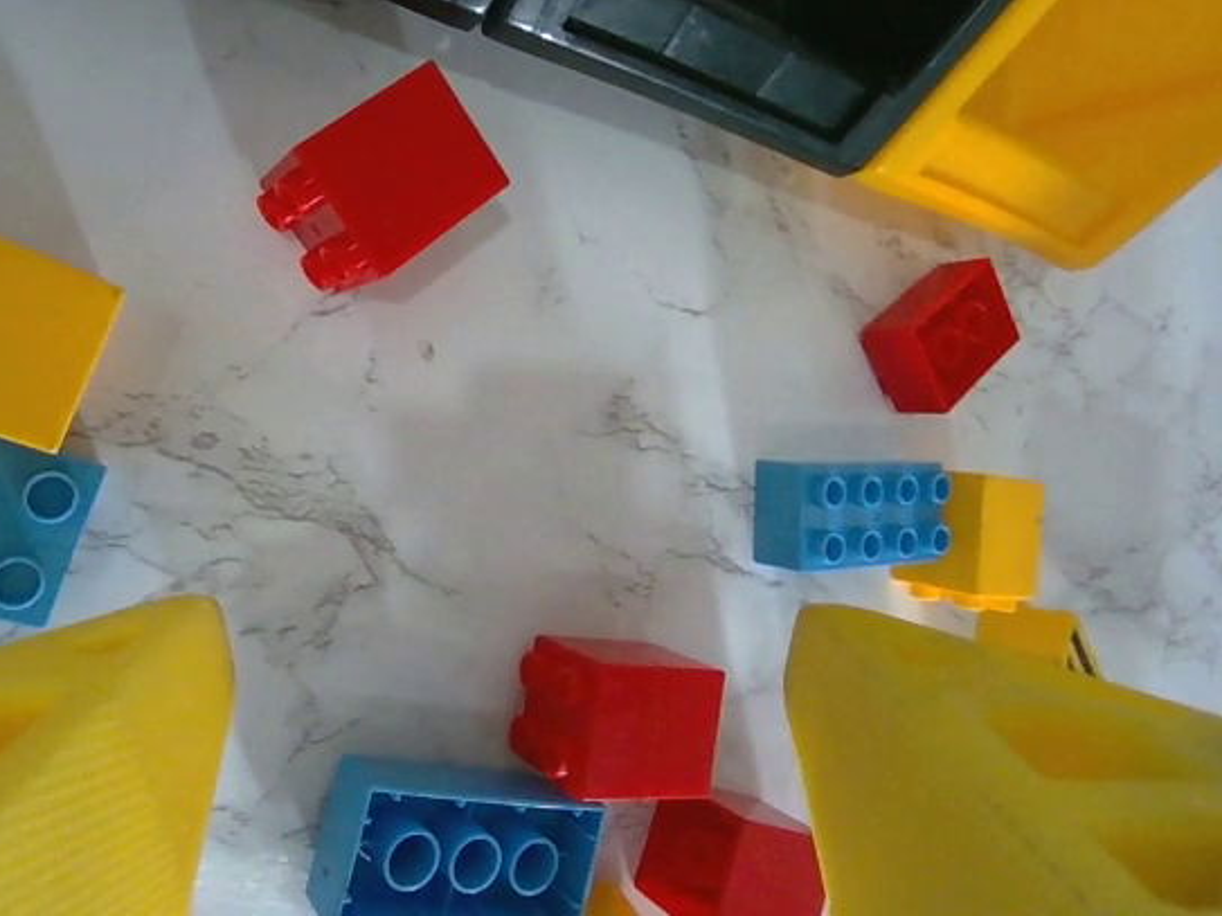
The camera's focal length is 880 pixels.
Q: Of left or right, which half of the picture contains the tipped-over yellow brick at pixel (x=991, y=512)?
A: Right.
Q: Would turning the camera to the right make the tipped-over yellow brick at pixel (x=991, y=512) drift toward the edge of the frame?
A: No.
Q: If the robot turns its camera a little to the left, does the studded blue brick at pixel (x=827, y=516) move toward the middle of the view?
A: No.
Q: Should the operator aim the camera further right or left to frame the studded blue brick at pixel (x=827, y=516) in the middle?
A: Right.
